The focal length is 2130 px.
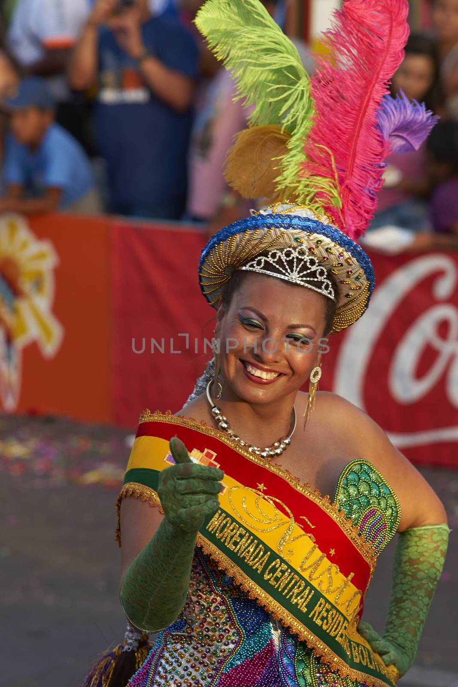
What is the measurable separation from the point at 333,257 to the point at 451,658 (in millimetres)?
4600

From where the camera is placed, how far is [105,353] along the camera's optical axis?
616 inches

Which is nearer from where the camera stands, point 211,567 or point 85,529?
point 211,567

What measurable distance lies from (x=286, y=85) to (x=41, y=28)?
1187 cm

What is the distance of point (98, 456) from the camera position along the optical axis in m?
14.5

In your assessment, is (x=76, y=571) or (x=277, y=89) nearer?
(x=277, y=89)

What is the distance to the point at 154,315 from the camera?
15.2m

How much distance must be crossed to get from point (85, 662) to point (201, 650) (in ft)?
14.5

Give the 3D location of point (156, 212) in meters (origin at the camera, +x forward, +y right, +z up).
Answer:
(15.73, -0.54, 0.97)

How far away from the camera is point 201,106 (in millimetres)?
15187

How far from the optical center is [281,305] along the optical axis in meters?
4.89

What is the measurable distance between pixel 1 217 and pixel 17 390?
4.47ft

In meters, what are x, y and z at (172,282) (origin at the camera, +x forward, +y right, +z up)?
(14.98, -0.40, 0.43)

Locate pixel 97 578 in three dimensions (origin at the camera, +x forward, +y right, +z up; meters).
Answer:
(10.77, -0.66, -1.19)

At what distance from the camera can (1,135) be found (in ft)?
53.7

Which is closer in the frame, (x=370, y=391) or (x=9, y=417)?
(x=370, y=391)

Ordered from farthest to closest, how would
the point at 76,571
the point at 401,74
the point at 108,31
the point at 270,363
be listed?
the point at 108,31 > the point at 401,74 > the point at 76,571 > the point at 270,363

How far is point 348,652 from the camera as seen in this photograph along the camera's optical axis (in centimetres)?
496

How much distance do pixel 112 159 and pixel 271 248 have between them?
1094 cm

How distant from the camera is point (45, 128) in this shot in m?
15.9

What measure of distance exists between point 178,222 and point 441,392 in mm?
3173

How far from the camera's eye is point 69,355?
15867mm

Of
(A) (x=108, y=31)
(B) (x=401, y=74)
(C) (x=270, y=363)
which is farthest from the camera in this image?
(A) (x=108, y=31)
